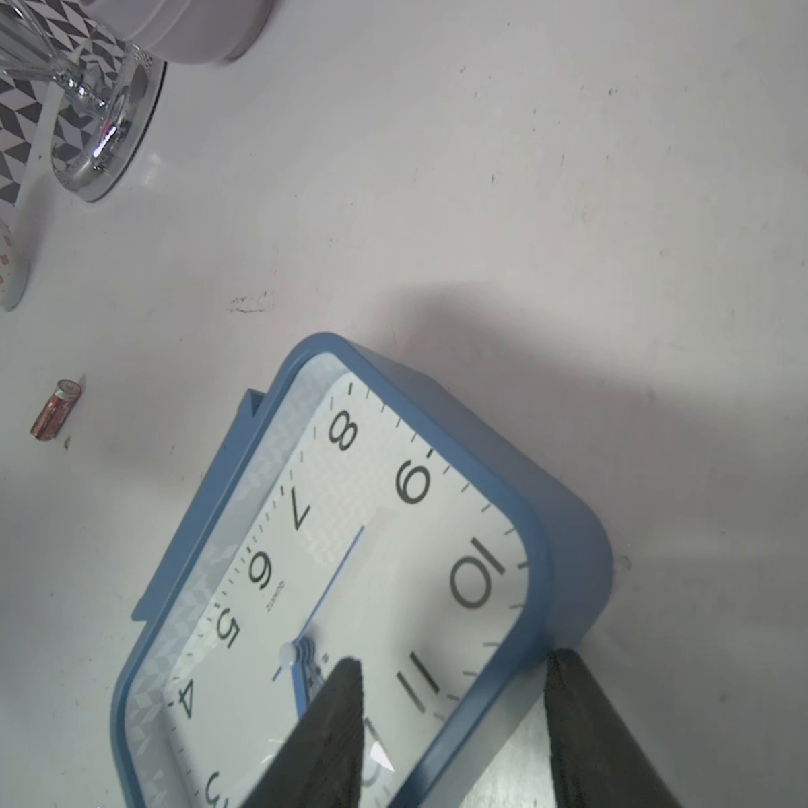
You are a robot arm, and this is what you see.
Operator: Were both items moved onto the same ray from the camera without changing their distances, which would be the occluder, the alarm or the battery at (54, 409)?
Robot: The alarm
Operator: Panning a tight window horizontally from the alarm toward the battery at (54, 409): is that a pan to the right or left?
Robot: Left
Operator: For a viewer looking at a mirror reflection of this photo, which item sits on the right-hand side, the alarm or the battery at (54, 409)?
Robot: The battery
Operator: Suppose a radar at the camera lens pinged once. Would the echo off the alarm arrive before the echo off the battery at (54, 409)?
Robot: Yes
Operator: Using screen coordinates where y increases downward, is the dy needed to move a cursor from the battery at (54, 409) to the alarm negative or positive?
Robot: Positive
